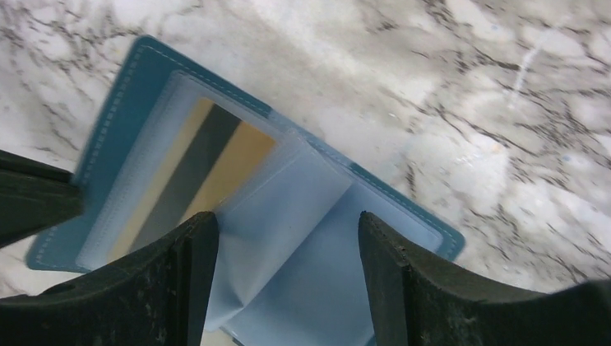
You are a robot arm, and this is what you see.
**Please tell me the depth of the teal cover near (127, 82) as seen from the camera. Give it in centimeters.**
It's 12.4 cm away.

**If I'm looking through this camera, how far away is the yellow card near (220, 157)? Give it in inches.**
5.5 in.

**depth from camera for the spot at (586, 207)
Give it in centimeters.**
It's roughly 14.3 cm from the lens.

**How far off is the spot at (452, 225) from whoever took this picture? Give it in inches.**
It's 6.0 in away.

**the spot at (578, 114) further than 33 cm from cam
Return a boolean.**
False

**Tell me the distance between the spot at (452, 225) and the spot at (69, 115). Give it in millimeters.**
Approximately 191 mm.

